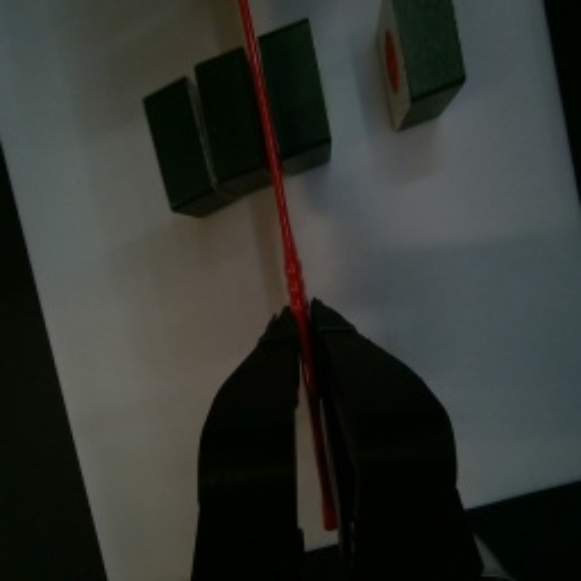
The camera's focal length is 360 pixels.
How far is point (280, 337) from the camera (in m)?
0.111
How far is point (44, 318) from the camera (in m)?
0.188
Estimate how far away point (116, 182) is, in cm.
17.9
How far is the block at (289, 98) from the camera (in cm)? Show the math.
Real size: about 1.8 cm
Edge pixels: (272, 102), (321, 92)
Size in the image = sqrt((321 - 272)^2 + (102 - 92)^2) = 50 px
Depth = focal length * real size / size in the image = 360 * 1.8 / 50 = 13.0 cm
